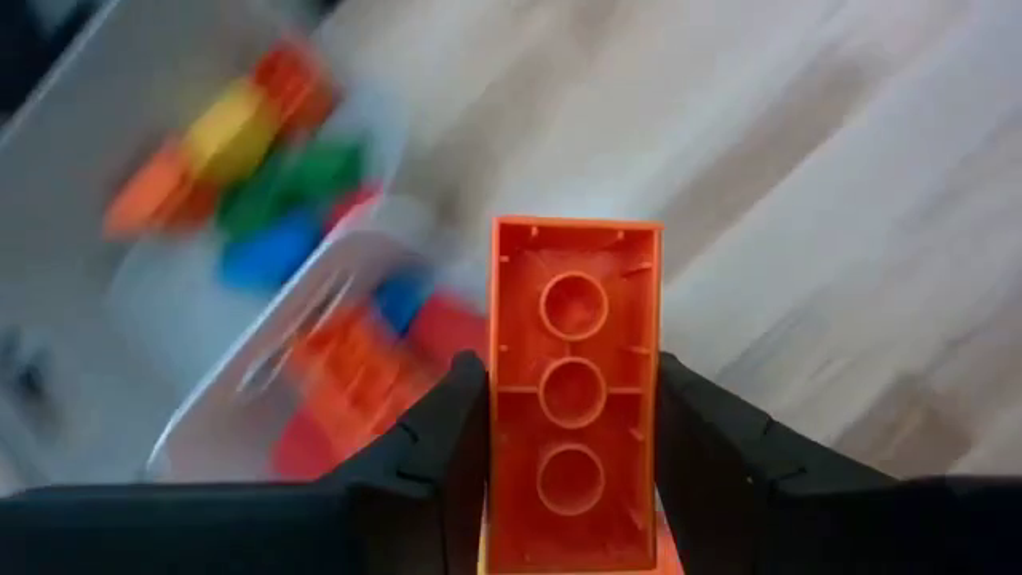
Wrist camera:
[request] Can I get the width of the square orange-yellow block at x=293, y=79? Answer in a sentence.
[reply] Measured across, the square orange-yellow block at x=293, y=79 comes to 32 millimetres.
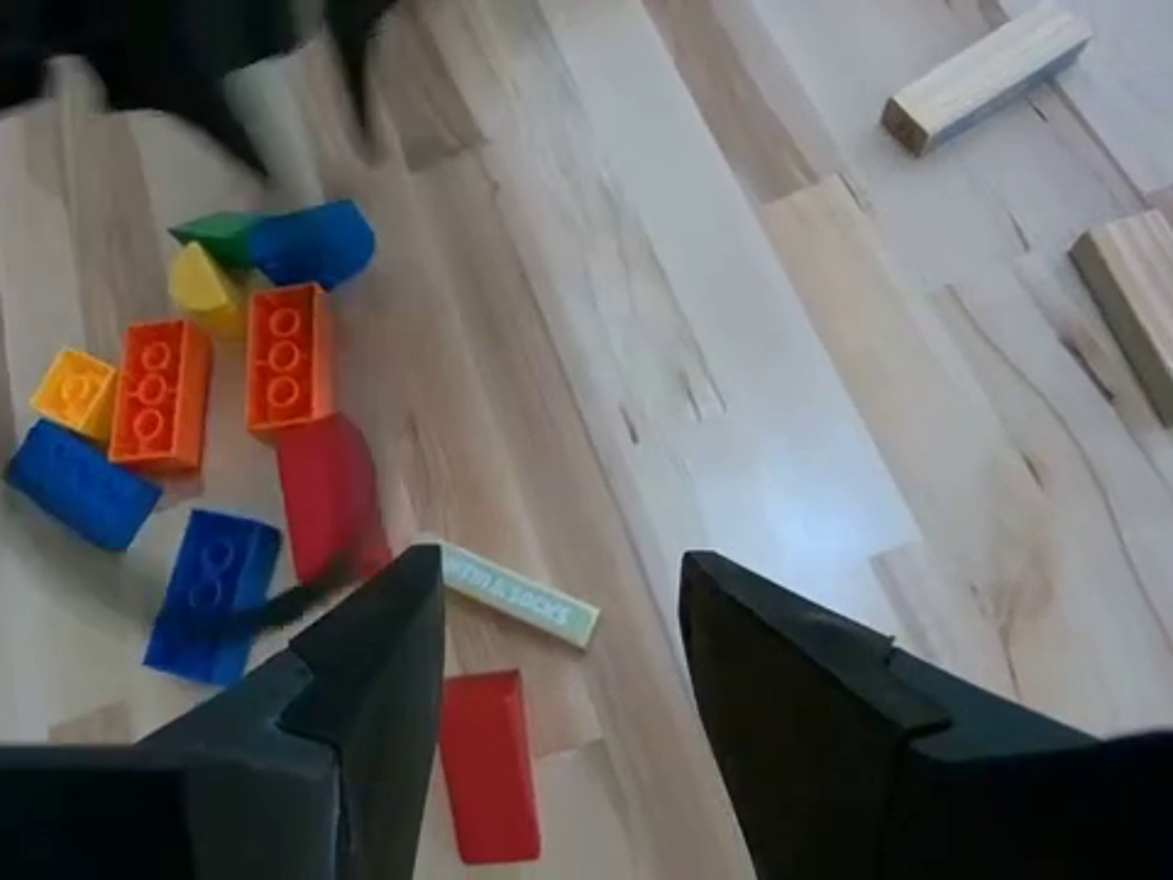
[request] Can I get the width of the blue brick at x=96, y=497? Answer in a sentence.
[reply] Measured across, the blue brick at x=96, y=497 comes to 32 millimetres.
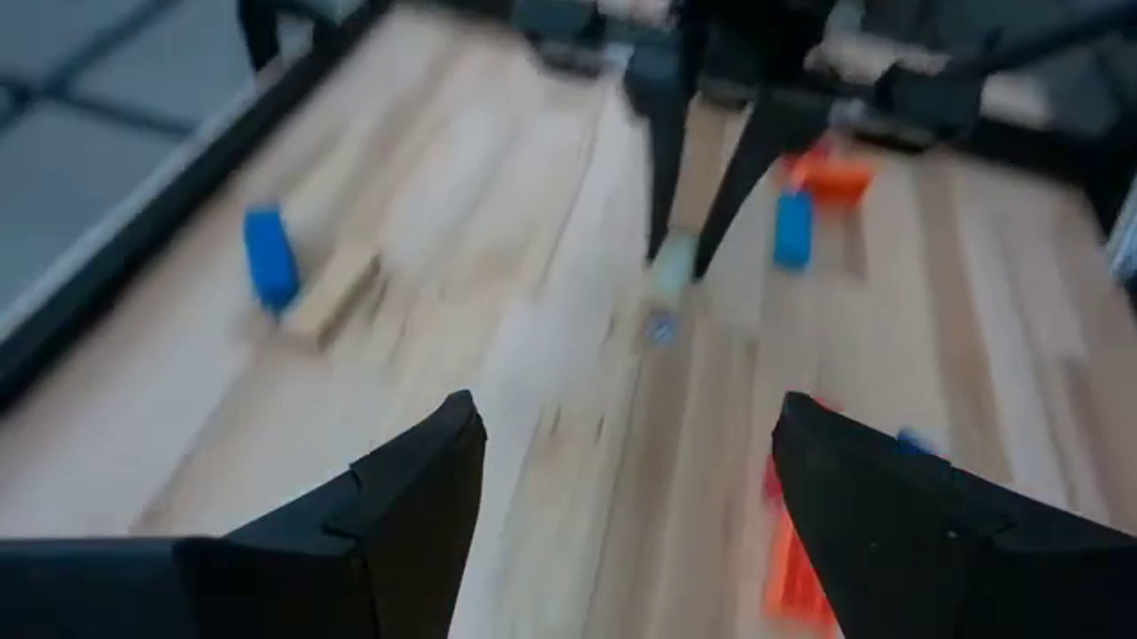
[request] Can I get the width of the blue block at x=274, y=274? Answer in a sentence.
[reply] Measured across, the blue block at x=274, y=274 comes to 25 millimetres.
